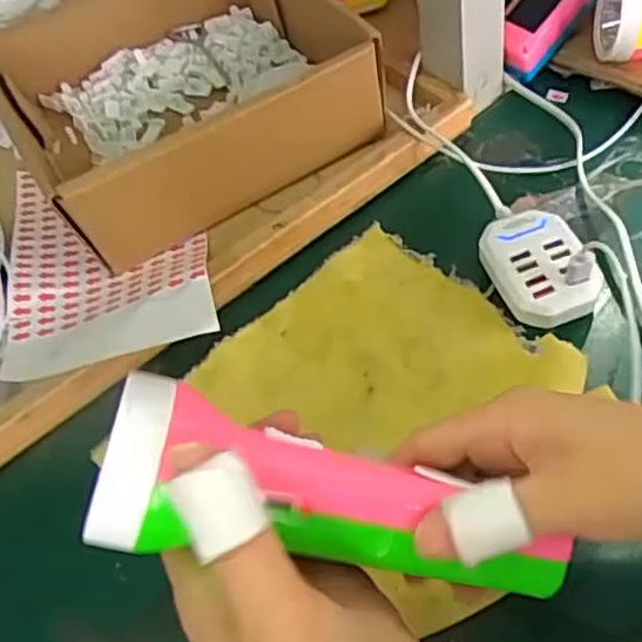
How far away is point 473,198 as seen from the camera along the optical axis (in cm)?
47.6

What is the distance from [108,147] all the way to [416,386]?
0.28m

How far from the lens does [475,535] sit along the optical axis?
0.726 feet

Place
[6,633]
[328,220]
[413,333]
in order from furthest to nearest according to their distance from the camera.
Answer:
[328,220]
[413,333]
[6,633]

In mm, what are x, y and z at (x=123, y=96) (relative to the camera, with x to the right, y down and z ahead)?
(-138, -158, 556)

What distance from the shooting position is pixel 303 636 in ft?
0.60

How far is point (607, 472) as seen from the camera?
22.1 cm

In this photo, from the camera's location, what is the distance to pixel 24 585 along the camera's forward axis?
361mm

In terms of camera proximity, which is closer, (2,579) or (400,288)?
(2,579)

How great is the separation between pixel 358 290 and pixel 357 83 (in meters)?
0.13

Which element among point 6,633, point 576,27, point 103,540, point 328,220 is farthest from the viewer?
point 576,27

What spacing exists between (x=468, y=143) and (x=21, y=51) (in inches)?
12.44

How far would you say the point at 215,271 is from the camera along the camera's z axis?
0.43 m

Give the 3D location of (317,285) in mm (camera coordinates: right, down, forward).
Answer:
(-1, -20, 436)

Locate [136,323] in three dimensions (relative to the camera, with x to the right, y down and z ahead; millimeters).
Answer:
(-101, 3, 420)

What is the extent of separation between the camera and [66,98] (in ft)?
1.85

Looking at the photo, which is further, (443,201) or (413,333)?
(443,201)

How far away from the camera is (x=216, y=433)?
23.0 cm

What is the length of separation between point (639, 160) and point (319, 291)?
0.23 m

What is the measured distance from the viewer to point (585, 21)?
531mm

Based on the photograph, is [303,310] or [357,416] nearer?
[357,416]

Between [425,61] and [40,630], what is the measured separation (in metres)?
0.41

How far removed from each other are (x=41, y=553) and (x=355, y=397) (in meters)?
0.17
